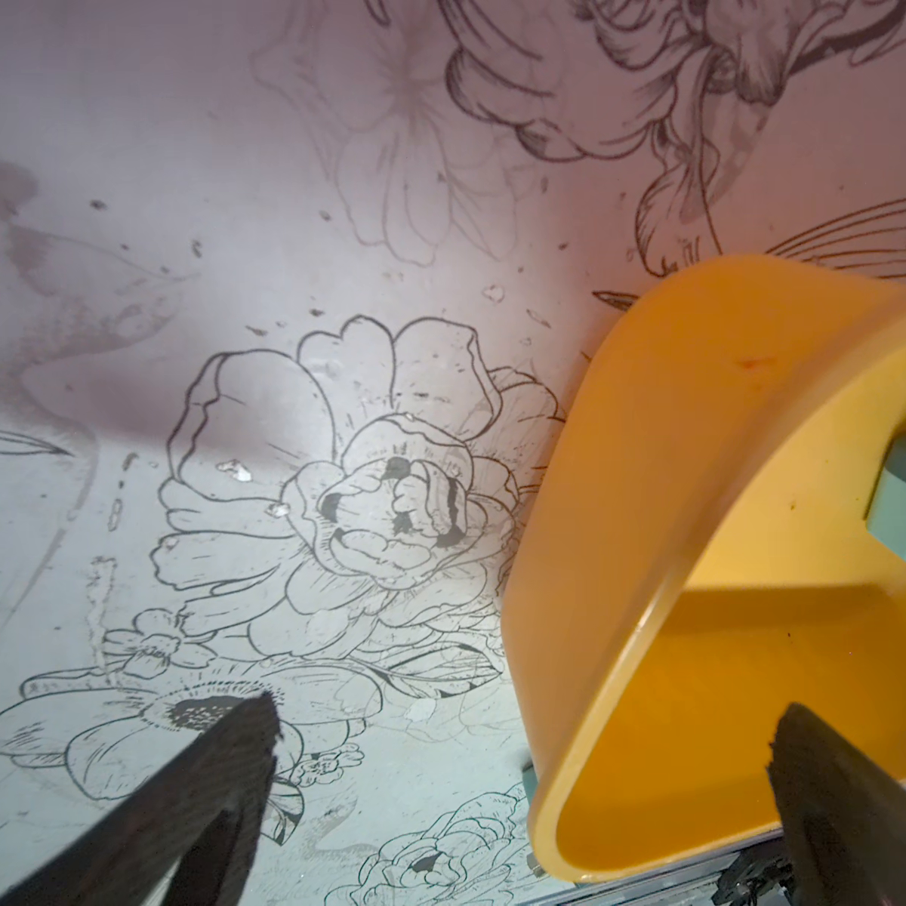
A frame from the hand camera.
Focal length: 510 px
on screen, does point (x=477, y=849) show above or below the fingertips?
below
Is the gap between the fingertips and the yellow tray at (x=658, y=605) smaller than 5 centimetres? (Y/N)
Y
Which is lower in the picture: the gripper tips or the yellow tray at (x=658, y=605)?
the gripper tips
